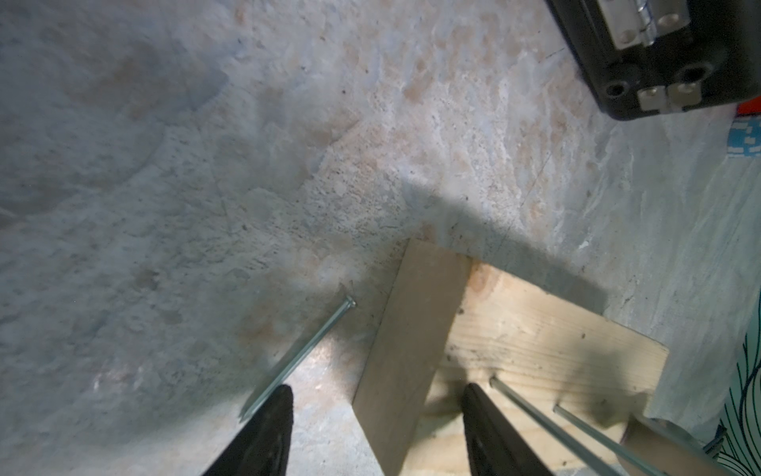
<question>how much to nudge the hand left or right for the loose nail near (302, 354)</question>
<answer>Left by 1.1 inches.</answer>
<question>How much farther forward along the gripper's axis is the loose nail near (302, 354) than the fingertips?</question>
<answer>~0.5 inches.</answer>
